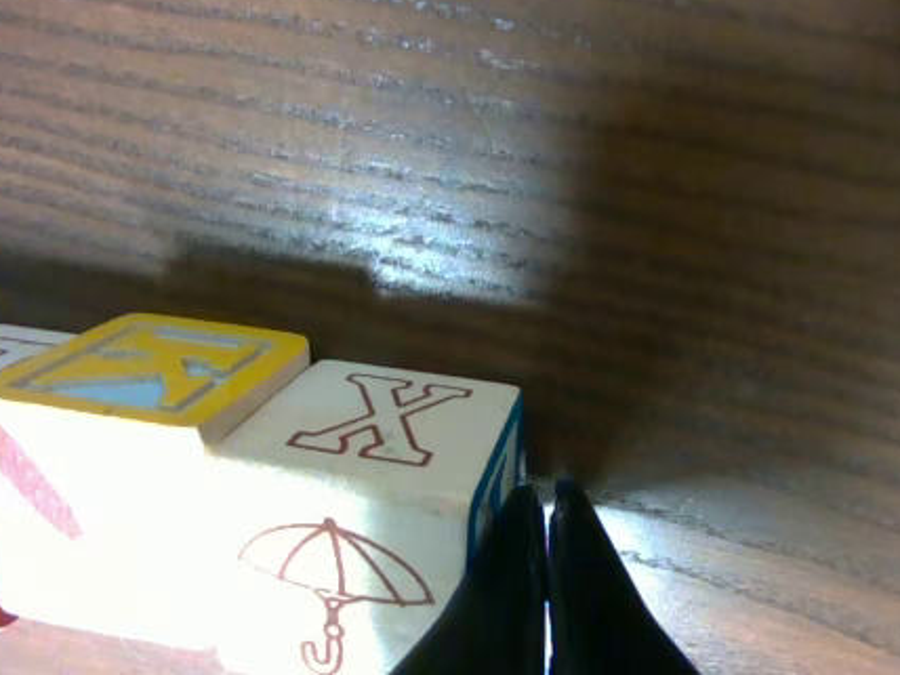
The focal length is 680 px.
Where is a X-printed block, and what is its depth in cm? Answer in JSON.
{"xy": [364, 478], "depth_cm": 7.5}
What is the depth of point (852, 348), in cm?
8.9
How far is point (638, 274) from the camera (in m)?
0.09
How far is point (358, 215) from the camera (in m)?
0.09
